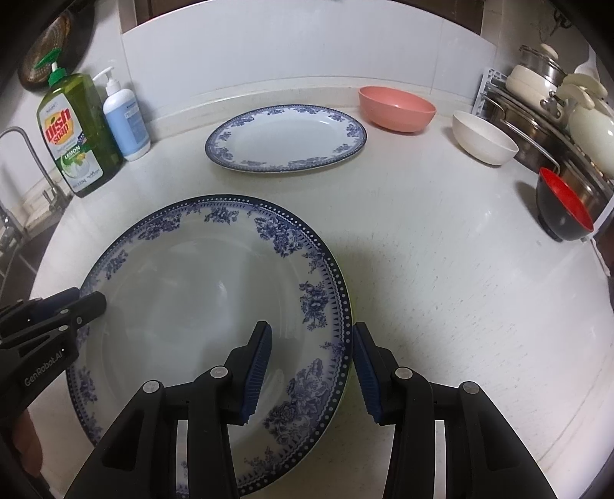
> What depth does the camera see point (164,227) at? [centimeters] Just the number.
17.4
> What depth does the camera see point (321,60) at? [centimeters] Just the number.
30.0
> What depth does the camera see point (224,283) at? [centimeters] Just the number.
15.4
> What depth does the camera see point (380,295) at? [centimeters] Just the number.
16.3
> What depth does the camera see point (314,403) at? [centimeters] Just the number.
9.4
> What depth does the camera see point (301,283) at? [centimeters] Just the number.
13.8
